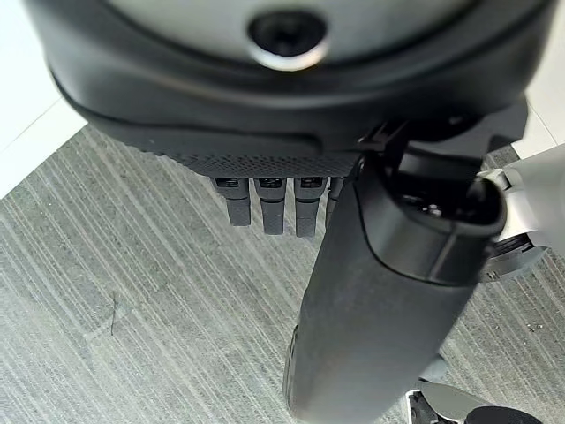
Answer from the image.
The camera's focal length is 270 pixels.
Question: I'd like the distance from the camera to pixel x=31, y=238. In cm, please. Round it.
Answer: 56 cm

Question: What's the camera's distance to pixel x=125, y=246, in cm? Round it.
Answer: 56 cm

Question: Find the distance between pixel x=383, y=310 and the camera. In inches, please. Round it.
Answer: 3 in

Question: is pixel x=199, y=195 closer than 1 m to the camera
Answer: yes

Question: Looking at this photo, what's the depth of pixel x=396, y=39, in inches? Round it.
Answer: 2 in

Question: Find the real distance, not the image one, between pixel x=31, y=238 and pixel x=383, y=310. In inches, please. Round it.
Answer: 30 in

